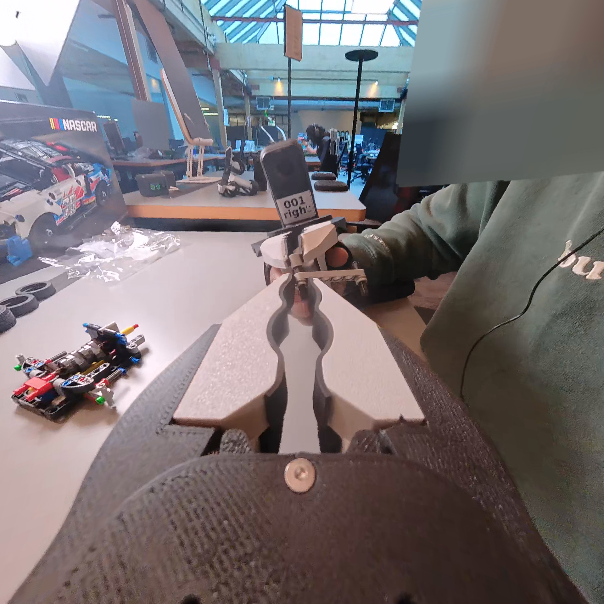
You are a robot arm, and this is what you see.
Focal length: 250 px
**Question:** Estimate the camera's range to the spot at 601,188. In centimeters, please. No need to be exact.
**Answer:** Close to 16 centimeters.

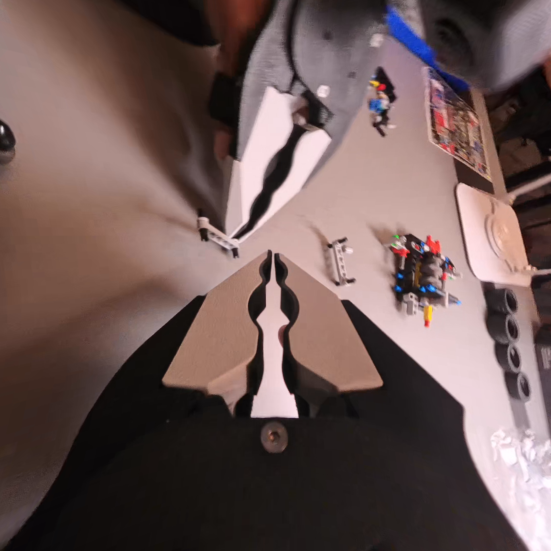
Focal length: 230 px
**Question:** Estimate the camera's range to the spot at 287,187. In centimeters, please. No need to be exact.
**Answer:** Close to 17 centimeters.

